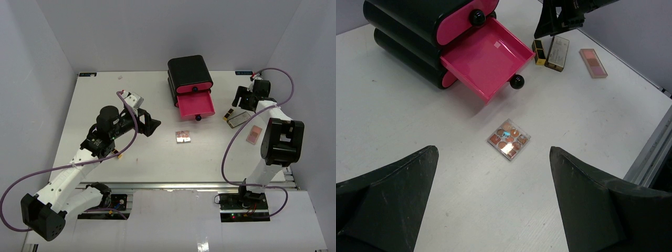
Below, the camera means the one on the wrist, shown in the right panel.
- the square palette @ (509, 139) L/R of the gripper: right
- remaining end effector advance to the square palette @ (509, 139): 0.177 m
